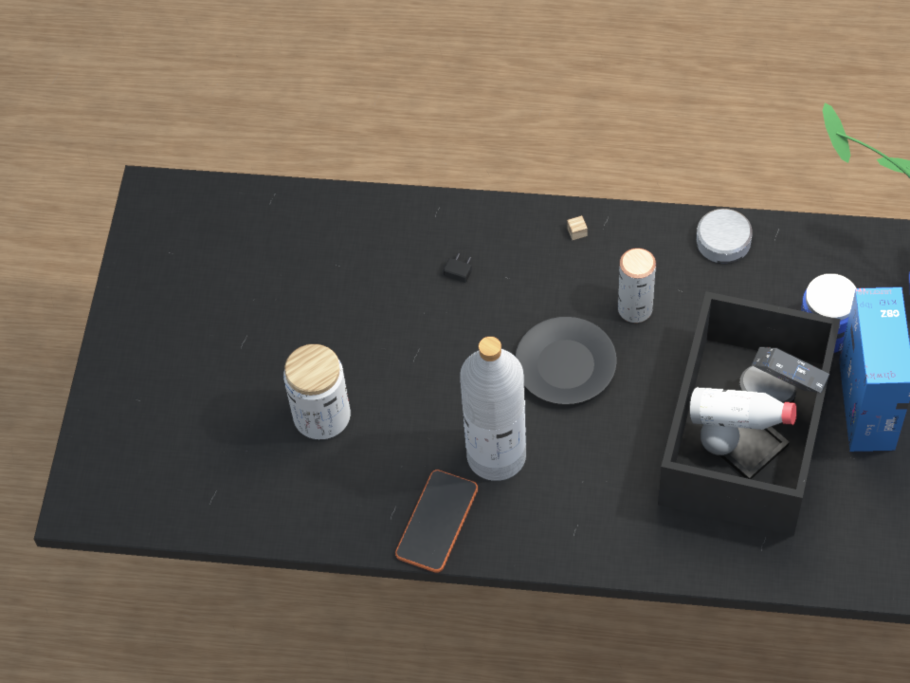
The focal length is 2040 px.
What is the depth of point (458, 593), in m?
3.588
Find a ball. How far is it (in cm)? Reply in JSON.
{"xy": [719, 438], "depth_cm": 293.9}
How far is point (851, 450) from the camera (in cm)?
298.7
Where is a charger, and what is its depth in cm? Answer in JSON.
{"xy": [458, 268], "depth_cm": 316.7}
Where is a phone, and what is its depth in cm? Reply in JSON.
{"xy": [436, 521], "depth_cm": 295.5}
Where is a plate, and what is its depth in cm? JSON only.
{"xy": [566, 359], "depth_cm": 309.0}
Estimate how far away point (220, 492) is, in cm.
300.5
